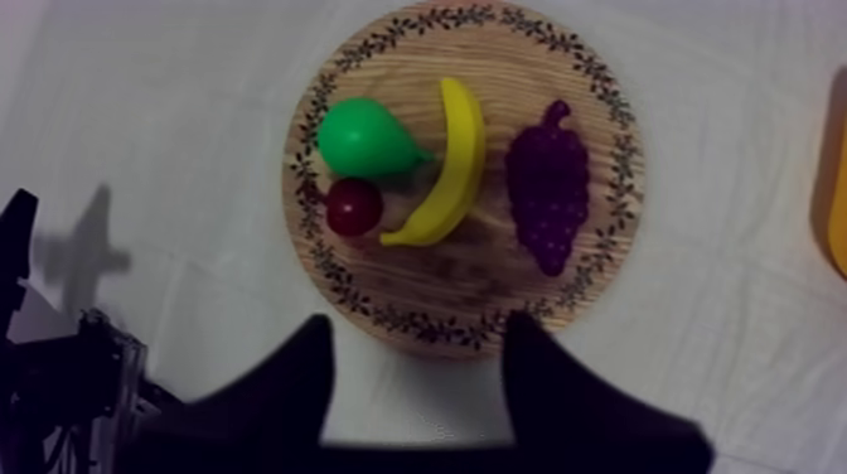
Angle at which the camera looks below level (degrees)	81 degrees
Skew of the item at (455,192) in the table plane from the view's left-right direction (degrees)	68 degrees
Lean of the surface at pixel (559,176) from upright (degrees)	82 degrees
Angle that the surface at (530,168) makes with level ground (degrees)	23 degrees
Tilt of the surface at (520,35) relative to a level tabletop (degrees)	7 degrees
